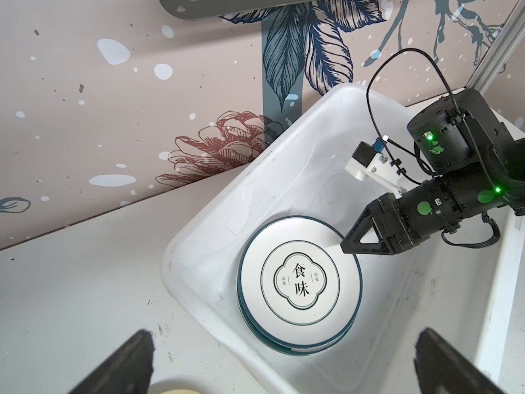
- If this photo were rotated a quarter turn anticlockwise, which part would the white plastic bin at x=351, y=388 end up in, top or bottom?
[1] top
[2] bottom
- 1
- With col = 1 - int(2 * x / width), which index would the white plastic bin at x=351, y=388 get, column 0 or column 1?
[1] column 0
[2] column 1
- 1
